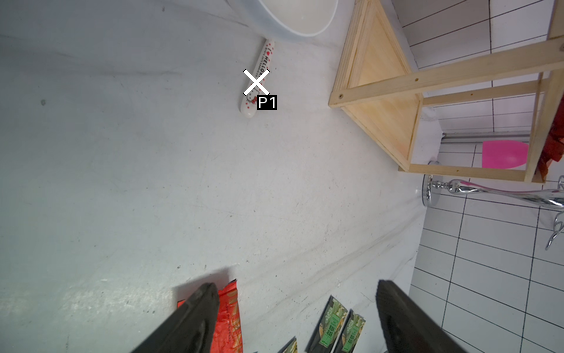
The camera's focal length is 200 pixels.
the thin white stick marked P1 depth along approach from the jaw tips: 16 cm.
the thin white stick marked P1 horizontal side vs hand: Left.
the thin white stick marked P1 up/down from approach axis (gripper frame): Up by 8 cm.
